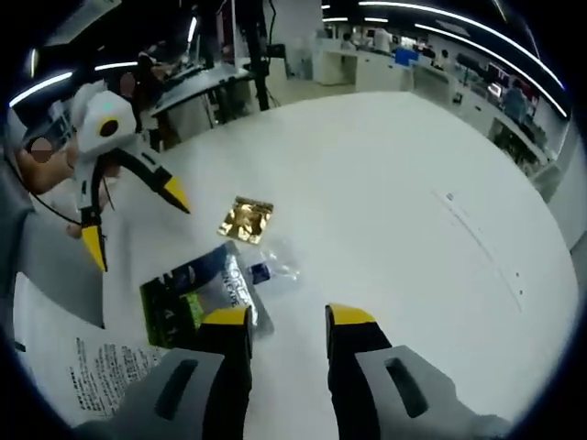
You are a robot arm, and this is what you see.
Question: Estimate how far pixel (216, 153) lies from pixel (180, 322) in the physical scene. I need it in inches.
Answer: 12.8 inches.

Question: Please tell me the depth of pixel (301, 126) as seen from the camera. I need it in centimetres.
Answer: 40.9 centimetres.

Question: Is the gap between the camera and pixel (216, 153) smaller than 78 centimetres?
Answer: Yes.

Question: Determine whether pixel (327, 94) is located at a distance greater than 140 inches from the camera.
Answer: No.

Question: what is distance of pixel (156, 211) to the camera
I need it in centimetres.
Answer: 28.8 centimetres.

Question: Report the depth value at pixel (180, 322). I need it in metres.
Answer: 0.171 metres.

